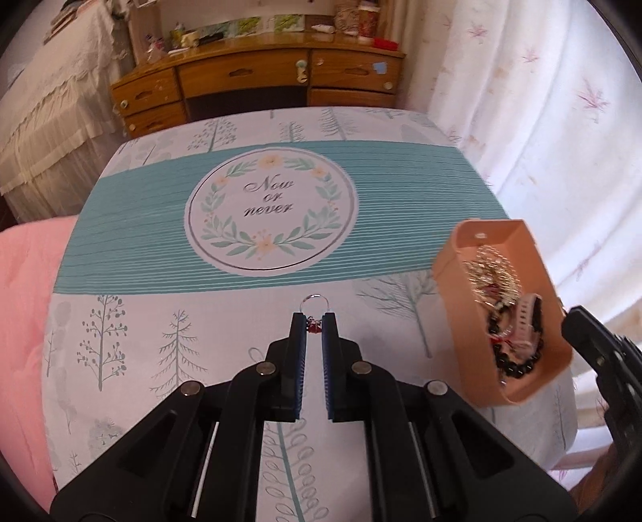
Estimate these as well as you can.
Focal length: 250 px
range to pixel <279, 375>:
7.6 centimeters.
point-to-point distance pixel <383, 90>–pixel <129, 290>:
96.1 centimeters.
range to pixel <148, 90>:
64.1 centimeters.
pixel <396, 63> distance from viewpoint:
65.4 centimeters.
